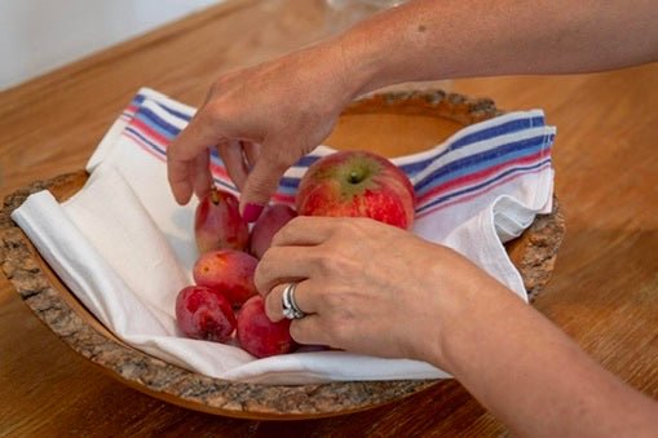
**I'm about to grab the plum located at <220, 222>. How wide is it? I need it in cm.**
3.4

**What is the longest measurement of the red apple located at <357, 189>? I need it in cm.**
7.8

